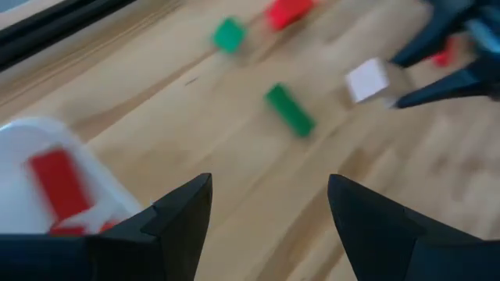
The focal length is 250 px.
Question: Do we move right or left to line up with the plain light-wood block seen at (379, 79)?
Answer: right

Question: The gripper tips — how far from the cube seen at (230, 34)?
Answer: approx. 9.7 inches

Question: 2.8 inches forward along the gripper axis — would that still leave it short of the plain light-wood block seen at (379, 79)? Write 1 for yes and 0 for no.
Answer: 1

Question: In camera terms, does the TCP go up or down to point at the plain light-wood block seen at (379, 79)?
Answer: up

